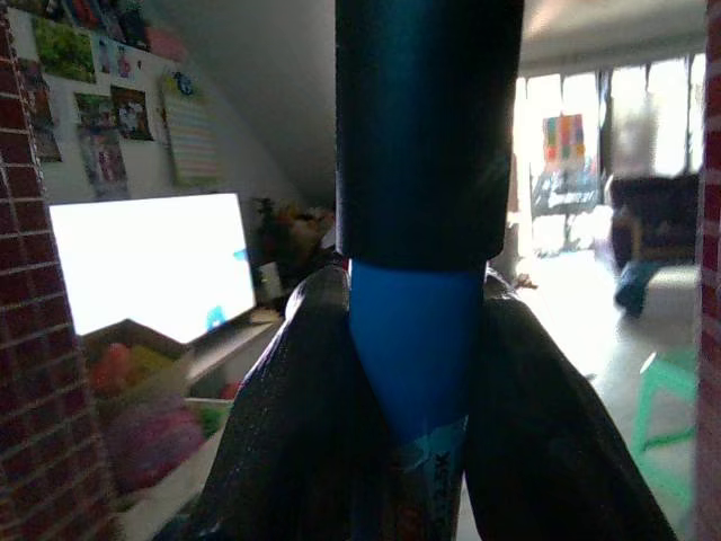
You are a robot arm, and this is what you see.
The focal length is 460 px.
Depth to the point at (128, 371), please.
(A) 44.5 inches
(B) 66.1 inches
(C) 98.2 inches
A
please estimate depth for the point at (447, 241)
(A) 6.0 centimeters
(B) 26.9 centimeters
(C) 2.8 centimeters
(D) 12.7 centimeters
A
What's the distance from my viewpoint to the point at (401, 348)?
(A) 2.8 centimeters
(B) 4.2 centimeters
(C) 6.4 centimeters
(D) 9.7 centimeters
C
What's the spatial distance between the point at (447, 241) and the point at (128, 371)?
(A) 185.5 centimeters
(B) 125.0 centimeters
B
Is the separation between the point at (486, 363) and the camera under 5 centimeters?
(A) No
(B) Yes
A
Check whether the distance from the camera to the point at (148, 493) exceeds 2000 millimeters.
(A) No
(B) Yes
A
